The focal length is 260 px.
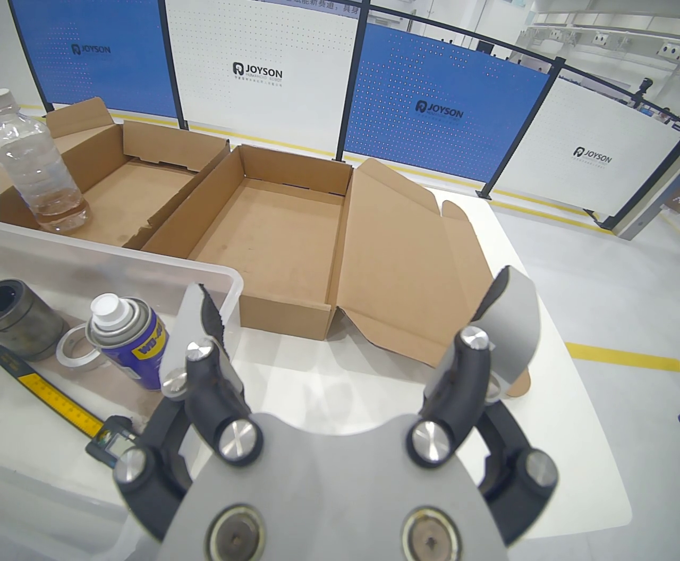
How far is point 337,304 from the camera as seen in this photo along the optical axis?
25.4cm

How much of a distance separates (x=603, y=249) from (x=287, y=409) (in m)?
3.045

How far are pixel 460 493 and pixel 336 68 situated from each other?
96.12 inches

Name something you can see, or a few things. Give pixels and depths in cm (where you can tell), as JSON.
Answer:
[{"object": "dark metal sleeve", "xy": [24, 321]}, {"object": "yellow caliper", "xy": [54, 401]}, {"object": "white ring", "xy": [79, 348]}, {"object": "clear bottle", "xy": [39, 169]}, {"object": "spray can", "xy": [130, 340], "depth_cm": 17.2}, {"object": "clear plastic bin", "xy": [133, 254]}]

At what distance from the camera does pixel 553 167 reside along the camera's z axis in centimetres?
218.4

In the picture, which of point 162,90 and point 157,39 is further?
point 162,90

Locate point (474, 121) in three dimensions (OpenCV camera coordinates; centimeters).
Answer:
(111.2, -122.3, 203.4)

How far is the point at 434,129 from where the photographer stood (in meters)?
2.123

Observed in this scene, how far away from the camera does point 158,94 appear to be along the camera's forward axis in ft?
6.976

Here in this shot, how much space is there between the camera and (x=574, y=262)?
187.8 centimetres

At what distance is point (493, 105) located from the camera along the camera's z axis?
193.3 centimetres

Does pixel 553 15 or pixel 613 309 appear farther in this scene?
pixel 553 15

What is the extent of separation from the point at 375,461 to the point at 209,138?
0.538 m

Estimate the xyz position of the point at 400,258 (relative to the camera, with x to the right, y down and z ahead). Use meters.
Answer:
(0.086, -0.016, 0.354)

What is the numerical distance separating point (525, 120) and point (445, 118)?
0.638 meters

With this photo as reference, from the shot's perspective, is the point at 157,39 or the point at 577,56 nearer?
the point at 157,39

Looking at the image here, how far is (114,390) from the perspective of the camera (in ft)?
0.742

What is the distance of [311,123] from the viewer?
2204 millimetres
